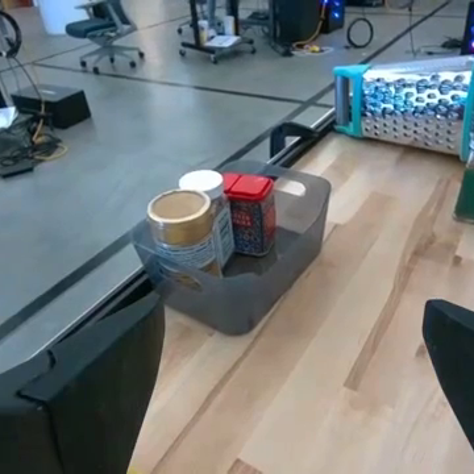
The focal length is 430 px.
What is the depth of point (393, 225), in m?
0.449
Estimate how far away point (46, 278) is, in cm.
171.1
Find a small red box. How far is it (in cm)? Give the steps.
Position in the image: (248, 188)
Endpoints: (248, 175), (253, 254)
Span in pixels = √((253 − 248)² + (254 − 175)²) = 79 px
Physical span ≈ 7.9 cm
Distance from the camera = focal length × physical span / span in pixels = 430 × 7.9 / 79 = 43.0 cm
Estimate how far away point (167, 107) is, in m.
2.735
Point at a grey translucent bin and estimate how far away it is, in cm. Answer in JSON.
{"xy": [228, 302], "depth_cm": 35.0}
